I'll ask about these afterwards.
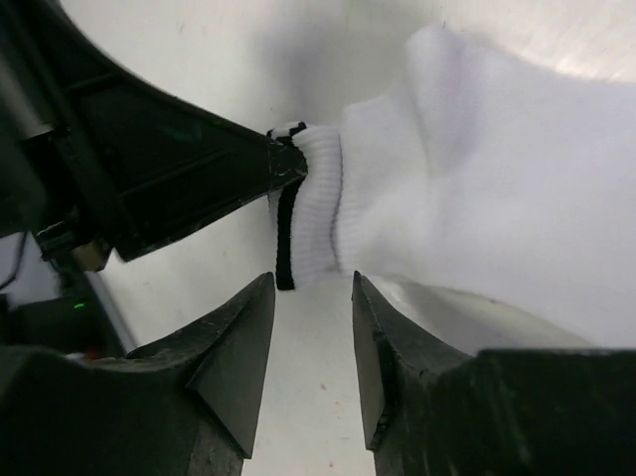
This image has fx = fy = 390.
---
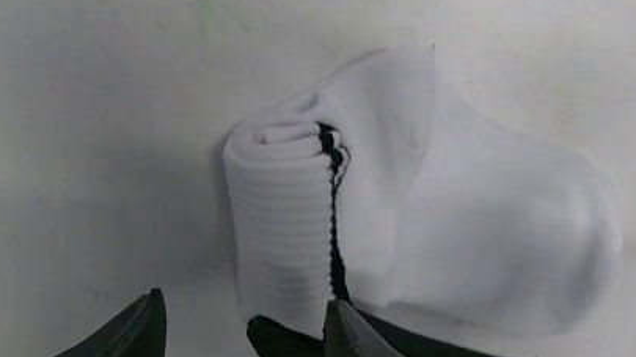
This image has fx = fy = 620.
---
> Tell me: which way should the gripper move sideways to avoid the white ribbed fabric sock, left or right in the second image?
Left
